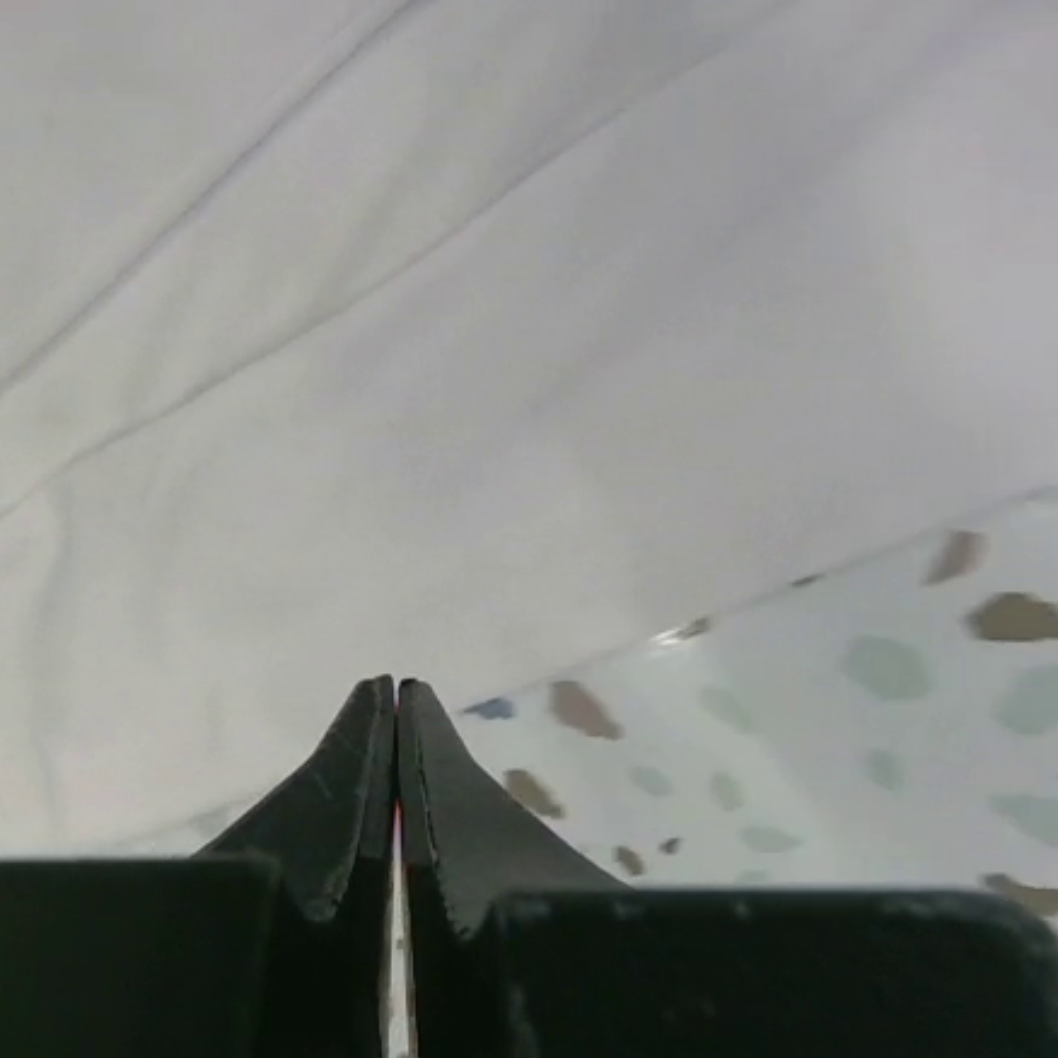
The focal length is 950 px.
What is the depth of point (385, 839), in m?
0.087
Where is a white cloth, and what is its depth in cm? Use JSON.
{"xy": [817, 307], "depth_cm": 18.1}
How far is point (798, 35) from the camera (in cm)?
16.3
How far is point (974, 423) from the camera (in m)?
0.181
